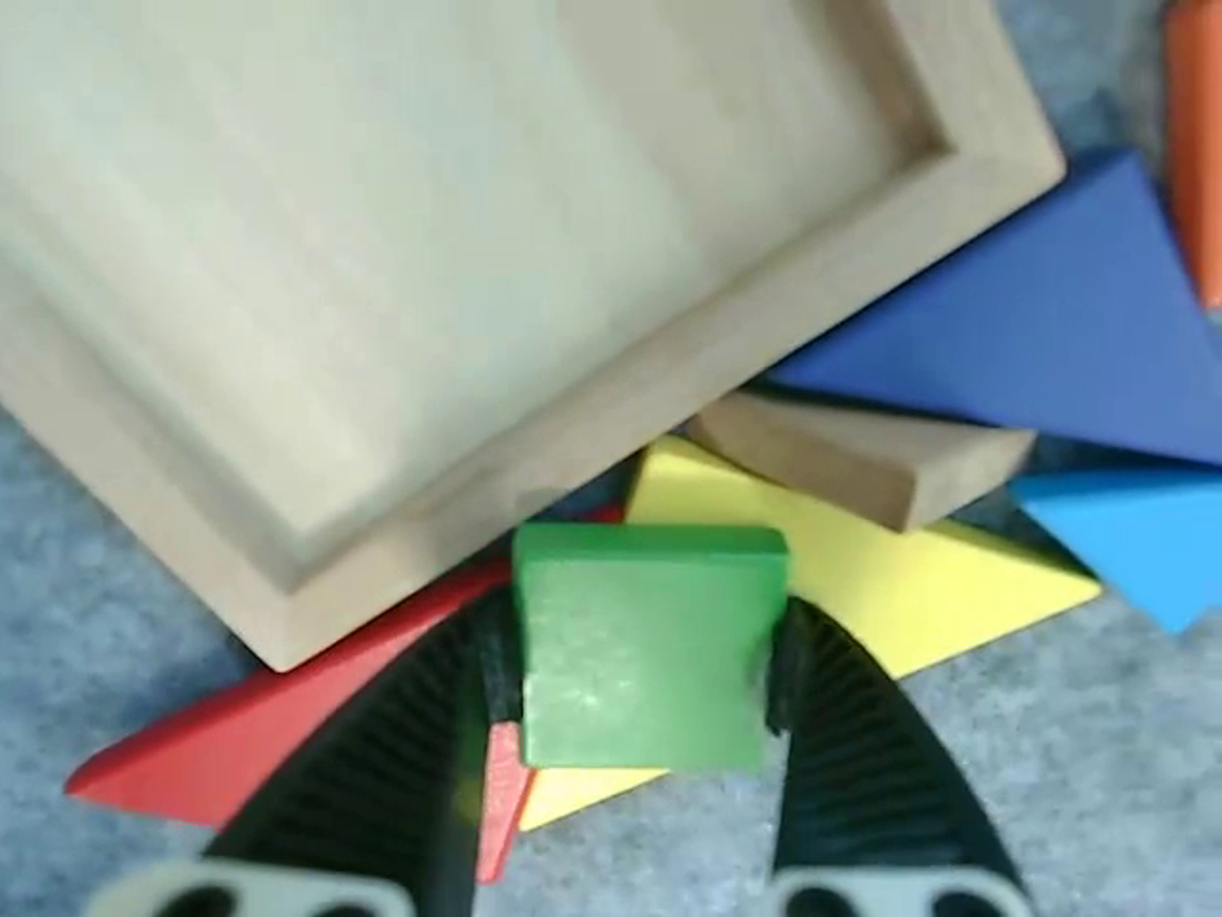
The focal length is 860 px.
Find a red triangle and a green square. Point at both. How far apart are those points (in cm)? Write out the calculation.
Red triangle: pixel (231, 746), depth ≈ 12.8 cm
Green square: pixel (652, 612), depth ≈ 10.9 cm
Gap in the image plane ≈ 6.6 cm
Depth gap = 12.8 - 10.9 = 1.9 cm
Total distance = √(gap in the image plane² + depth gap²) = √(6.6² + 1.9²) = 6.9 cm
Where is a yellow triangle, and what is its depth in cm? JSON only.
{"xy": [917, 575], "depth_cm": 11.9}
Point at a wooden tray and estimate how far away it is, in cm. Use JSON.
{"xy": [631, 430], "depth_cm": 10.9}
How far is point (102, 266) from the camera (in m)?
0.10
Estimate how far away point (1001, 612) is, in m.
0.12
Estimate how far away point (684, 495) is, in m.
0.11
